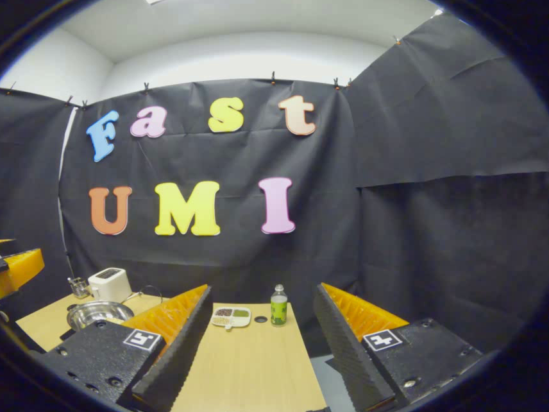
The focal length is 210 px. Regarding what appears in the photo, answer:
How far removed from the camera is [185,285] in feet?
3.181

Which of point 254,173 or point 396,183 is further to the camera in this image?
point 254,173

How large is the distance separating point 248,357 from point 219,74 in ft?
5.382

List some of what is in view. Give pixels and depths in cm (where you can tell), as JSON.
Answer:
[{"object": "divided snack dish", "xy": [231, 318], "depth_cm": 71.2}, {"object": "white toaster", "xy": [110, 284], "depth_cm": 64.8}, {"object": "green bottle", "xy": [278, 305], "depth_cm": 65.6}, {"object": "pot", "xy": [99, 312]}]

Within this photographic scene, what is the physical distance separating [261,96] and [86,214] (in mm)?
1342

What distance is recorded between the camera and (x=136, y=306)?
703mm

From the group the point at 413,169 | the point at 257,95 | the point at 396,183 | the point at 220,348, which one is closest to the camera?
the point at 220,348

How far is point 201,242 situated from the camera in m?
1.000

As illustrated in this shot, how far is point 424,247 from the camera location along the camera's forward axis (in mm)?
614

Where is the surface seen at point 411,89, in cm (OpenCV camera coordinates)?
(56.2, -53.1, 56.4)

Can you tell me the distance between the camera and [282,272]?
1.024m

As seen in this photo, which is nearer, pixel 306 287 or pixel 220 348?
pixel 220 348

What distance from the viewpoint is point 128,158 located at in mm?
937

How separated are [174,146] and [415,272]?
4.384 ft

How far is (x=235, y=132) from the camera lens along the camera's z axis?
1.038m

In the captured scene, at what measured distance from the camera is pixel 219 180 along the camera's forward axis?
1031 mm

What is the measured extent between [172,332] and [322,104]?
4.225 ft

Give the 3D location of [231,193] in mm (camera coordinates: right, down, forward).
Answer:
(-219, -72, 1031)
